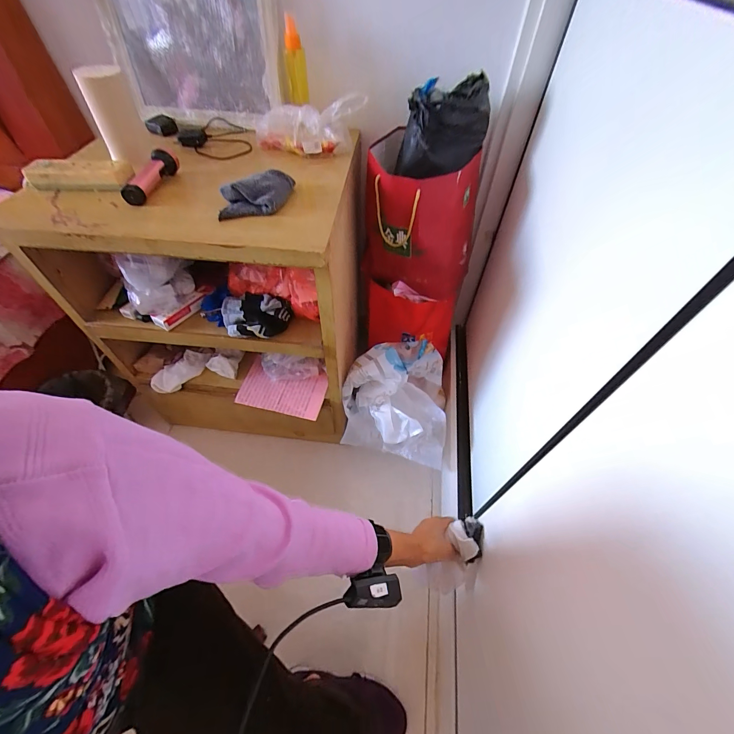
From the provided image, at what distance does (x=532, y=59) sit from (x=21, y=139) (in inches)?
44.61

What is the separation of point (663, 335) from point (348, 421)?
2.348ft

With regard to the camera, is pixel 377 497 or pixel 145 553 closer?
pixel 145 553

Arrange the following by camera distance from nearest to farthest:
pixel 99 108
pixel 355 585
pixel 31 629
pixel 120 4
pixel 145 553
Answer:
pixel 31 629 → pixel 145 553 → pixel 355 585 → pixel 99 108 → pixel 120 4

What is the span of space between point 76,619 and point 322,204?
56.0 centimetres

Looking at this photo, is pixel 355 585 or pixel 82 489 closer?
pixel 82 489

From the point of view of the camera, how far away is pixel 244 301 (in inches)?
27.34

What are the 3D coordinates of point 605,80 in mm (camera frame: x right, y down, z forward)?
(443, -531, 644)

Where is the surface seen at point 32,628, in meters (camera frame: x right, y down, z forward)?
(-0.145, 0.113, 0.147)

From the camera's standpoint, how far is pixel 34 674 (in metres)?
0.155

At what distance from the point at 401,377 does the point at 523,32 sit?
691 millimetres

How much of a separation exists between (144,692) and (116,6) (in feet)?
3.717

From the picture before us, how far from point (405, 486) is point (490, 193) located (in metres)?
0.803

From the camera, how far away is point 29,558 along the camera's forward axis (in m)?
0.149

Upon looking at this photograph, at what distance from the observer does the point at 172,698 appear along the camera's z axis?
1.197 feet

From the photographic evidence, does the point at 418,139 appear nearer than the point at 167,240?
No

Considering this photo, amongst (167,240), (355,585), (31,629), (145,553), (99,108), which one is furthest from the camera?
(99,108)

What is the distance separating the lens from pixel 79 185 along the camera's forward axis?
1.921ft

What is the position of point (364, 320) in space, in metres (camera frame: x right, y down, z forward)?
(-0.010, -0.160, 1.183)

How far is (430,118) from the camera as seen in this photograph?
620mm

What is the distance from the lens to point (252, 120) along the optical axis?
0.749 metres

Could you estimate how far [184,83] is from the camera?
758 mm

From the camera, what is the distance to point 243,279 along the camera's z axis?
0.696m
